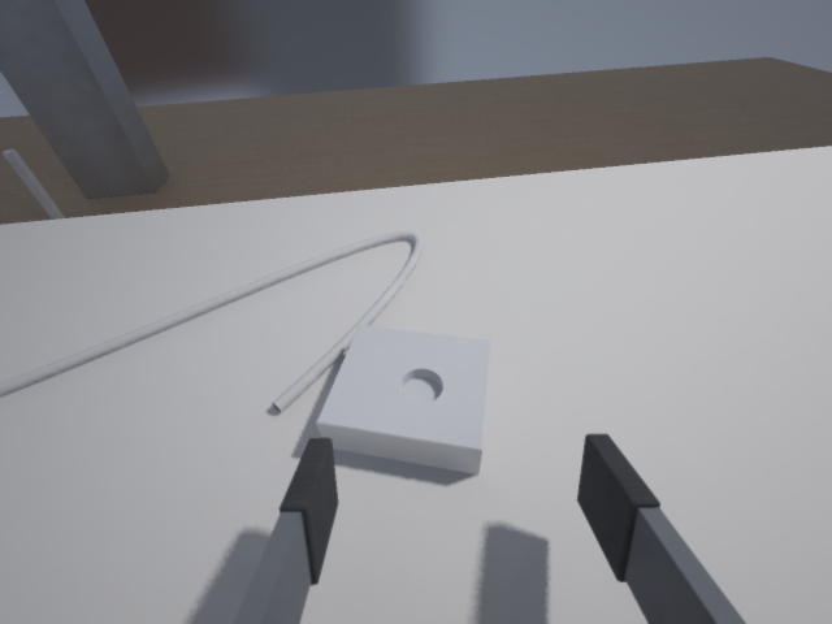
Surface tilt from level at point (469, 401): 0°
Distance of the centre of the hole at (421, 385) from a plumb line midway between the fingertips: 42 millimetres
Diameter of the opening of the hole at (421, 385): 17 millimetres
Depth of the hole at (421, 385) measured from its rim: 6 millimetres
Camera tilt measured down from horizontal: 43°
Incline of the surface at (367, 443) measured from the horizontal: 90°
